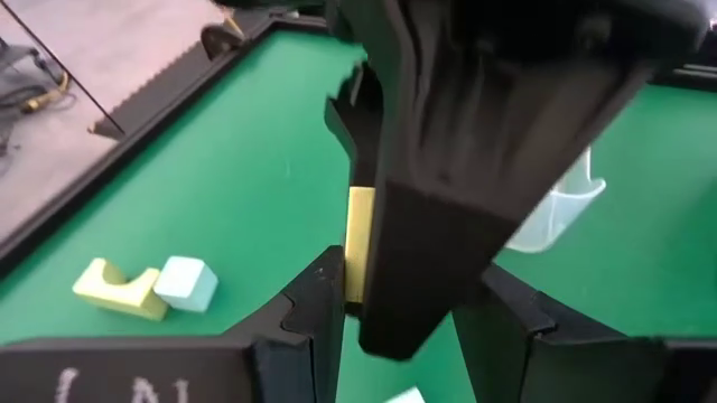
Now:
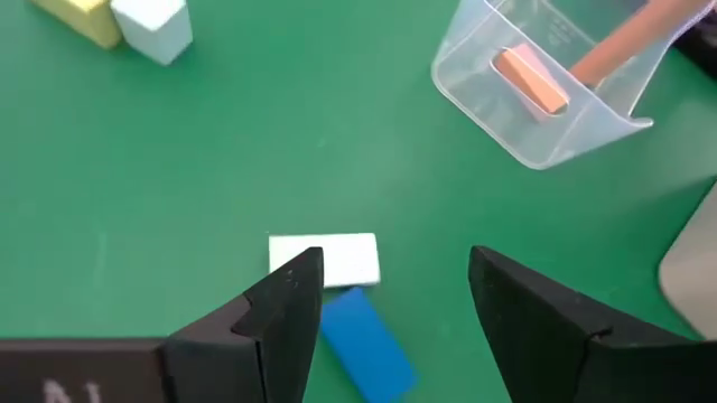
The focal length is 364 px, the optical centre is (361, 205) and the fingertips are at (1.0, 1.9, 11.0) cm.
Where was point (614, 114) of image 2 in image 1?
[573, 196]
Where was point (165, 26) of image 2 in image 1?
[195, 287]
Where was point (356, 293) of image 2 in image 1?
out of view
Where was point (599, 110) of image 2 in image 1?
[563, 198]
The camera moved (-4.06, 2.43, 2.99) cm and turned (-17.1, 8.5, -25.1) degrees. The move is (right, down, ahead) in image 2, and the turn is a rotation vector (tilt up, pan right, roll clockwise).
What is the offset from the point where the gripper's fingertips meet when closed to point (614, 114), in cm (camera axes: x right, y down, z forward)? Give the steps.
Same point in image 1: (573, 196)
Lens distortion: small
Without the rotation = (573, 196) rotated by (17.1, -8.5, 25.1) degrees = (518, 168)
Parallax in x = 518 − 614 = -96 px
Pixels from centre = 518 − 361 = 157 px
Depth = (focal length × move right − pixels from centre × move ahead) ÷ parallax = (364 × (-4.06) − 157 × 2.99) ÷ (-96) = (-1477.84 − 469.43) ÷ (-96) = -1947.27 ÷ (-96) = 20.3 cm
Right of the camera ≈ 14.3 cm
Down from the camera ≈ -5.1 cm
Offset = (right, down, depth) − fingertips = (14.3, -5.1, 20.3) − (1.0, 1.9, 11.0) = (13.3, -7.0, 9.3) cm
Would closing now pinch that exact spot? no
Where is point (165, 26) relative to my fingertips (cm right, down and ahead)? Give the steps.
Same point in image 1: (195, 287)
Lens distortion: small
Without the rotation = (195, 287) rotated by (17.1, -8.5, 25.1) degrees = (127, 85)
Parallax in y = 85 − 26 = 59 px
Pixels from centre = 85 − 205 = -120 px
Depth = (focal length × move down − pixels from centre × move ahead) ÷ parallax = (364 × 2.43 − (-120) × 2.99) ÷ 59 = (884.52 − (-358.8)) ÷ 59 = 1243.32 ÷ 59 = 21.1 cm
Right of the camera ≈ -11.6 cm
Down from the camera ≈ -10.6 cm
Offset = (right, down, depth) − fingertips = (-11.6, -10.6, 21.1) − (1.0, 1.9, 11.0) = (-12.6, -12.5, 10.1) cm
Would closing now pinch that exact spot? no
